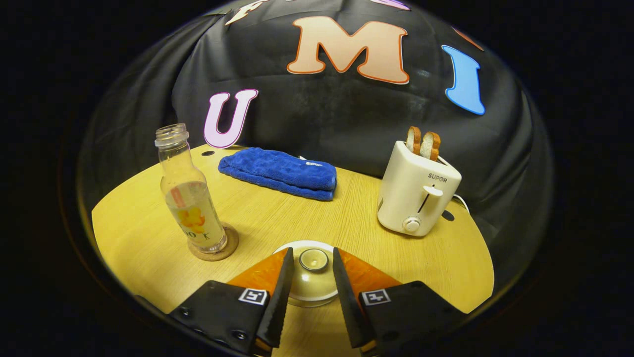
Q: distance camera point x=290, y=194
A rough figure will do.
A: 15 in or so.
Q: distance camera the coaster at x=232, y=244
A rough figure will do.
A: 8 in or so.
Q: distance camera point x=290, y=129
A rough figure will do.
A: 22 in or so.
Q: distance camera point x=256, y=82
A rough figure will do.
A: 18 in or so.
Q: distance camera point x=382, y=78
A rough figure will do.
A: 14 in or so.
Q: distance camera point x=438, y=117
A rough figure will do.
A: 13 in or so.
